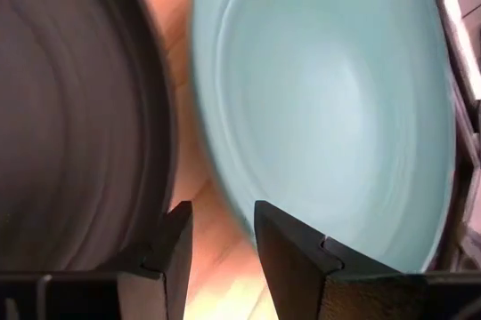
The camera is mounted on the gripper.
how far is the teal plate near (327,116) away from the gripper tips
Tell me briefly.
My estimate: 0.109 m.

